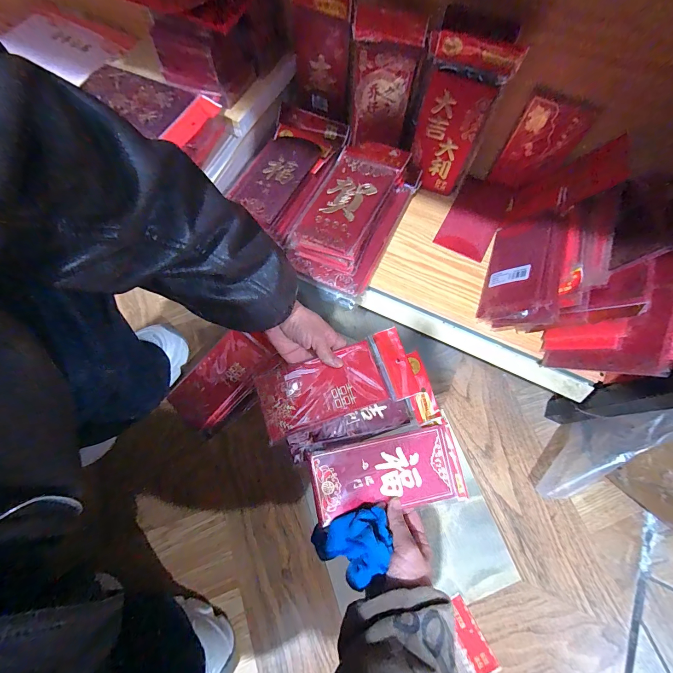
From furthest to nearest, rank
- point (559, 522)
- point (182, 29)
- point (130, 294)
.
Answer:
1. point (130, 294)
2. point (559, 522)
3. point (182, 29)

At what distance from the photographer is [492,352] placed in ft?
1.637

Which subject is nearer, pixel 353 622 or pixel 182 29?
pixel 353 622

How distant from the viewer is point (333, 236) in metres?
0.466

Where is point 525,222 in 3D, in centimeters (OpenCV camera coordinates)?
(29.4, -17.7, 50.9)

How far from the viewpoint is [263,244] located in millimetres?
343

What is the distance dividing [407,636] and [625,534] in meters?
0.450

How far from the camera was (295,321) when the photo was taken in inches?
16.25

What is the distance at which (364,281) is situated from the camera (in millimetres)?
501

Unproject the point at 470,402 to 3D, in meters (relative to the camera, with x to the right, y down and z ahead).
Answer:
(0.235, 0.116, 0.574)

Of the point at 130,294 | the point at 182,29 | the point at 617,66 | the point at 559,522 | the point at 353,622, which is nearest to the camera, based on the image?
the point at 353,622

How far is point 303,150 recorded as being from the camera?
0.563m

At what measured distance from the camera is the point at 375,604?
308mm

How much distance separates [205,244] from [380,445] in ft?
0.974

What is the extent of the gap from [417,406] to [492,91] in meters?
0.429

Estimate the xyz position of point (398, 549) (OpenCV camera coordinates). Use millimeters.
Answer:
(64, 220, 338)

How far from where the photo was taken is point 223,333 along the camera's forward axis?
0.601 meters

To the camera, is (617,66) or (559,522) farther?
(559,522)

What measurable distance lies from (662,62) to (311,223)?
450mm

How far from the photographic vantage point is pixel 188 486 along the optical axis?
1.742 feet

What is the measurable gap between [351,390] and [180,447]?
319 mm

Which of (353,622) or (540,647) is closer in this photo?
(353,622)

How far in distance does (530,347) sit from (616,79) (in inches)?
13.66
